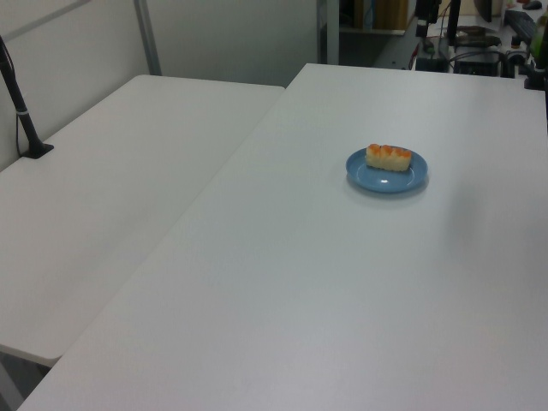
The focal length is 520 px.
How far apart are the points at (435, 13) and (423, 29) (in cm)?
10.0
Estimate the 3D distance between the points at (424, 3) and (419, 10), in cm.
3.1
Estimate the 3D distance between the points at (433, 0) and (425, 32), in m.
0.061
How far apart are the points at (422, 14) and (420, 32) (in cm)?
4.4
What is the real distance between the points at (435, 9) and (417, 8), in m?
0.122
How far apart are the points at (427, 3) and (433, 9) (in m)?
0.123
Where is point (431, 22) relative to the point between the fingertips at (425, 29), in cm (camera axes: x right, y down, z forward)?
2.0, -2.5, 3.0
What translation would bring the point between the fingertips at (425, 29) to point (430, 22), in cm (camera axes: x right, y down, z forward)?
1.8, -2.5, 3.1
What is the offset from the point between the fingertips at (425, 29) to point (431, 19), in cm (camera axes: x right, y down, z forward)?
2.0, -3.0, 2.6
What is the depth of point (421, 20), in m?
1.020
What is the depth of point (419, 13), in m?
0.999
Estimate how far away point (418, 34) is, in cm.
103.9
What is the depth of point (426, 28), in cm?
103.1
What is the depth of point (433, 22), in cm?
110.9
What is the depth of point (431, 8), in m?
1.010
